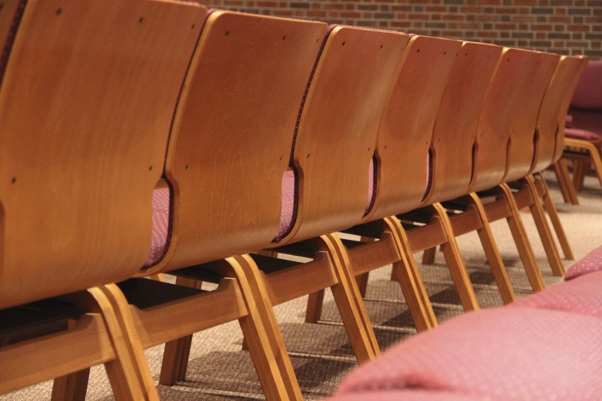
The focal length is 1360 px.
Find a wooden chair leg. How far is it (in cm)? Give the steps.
Position in the image: (350, 301)
Endpoints: (329, 233), (369, 360)
Span in the image = √((369 - 329)² + (360 - 233)²) = 133 px
Real span ≈ 32.7 cm
Distance from the camera = focal length · real span / span in the image = 1360 · 32.7 / 133 = 334.4 cm
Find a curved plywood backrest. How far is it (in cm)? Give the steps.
Position in the image: (236, 133)
Endpoints: (202, 261), (267, 18)
Span in the image = √((267 - 202)² + (261 - 18)²) = 252 px
Real span ≈ 50.4 cm
Distance from the camera = focal length · real span / span in the image = 1360 · 50.4 / 252 = 272.0 cm
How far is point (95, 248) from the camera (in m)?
2.459
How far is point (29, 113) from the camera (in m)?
2.276
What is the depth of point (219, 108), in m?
2.661
